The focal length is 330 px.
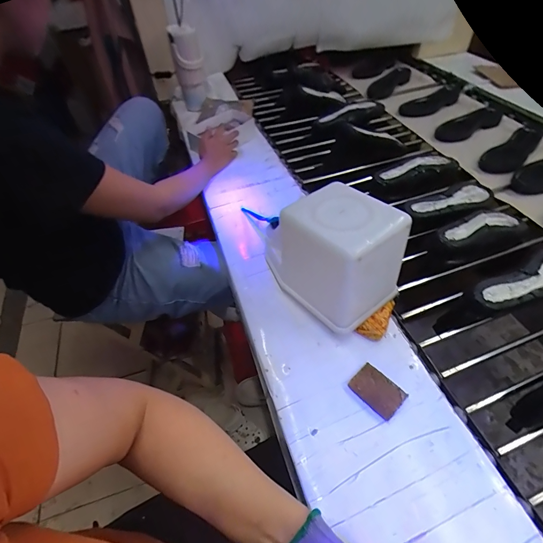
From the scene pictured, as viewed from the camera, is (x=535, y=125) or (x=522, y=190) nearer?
(x=522, y=190)

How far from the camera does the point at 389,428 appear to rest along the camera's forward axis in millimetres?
443

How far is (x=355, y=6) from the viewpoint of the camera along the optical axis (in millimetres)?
1243

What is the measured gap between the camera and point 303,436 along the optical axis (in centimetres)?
44.0

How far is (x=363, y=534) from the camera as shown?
0.37 m

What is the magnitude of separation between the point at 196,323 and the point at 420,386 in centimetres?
75.2

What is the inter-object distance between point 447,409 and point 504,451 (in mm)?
97

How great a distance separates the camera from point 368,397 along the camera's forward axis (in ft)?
1.52

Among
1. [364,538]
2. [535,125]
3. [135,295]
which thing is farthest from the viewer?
[535,125]

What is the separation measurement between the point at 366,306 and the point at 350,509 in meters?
0.26

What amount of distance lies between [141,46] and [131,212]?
89.6 centimetres

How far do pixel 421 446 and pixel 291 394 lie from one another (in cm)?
18.0

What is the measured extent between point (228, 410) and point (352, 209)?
3.116 ft

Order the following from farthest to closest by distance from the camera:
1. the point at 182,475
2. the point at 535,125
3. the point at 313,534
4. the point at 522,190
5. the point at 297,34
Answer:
the point at 297,34
the point at 535,125
the point at 522,190
the point at 182,475
the point at 313,534

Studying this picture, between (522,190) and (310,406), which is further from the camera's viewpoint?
(522,190)

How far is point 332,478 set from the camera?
0.41 metres

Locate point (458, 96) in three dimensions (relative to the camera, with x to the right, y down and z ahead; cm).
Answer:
(68.8, -64.3, 121.8)

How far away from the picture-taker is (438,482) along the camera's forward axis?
0.40 meters

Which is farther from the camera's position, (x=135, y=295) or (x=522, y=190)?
(x=522, y=190)

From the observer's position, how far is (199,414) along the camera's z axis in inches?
12.77

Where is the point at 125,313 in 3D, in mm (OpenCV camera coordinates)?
(-327, 93, 743)

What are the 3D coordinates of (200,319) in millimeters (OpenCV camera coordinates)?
(-236, 160, 1091)

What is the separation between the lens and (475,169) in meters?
0.89
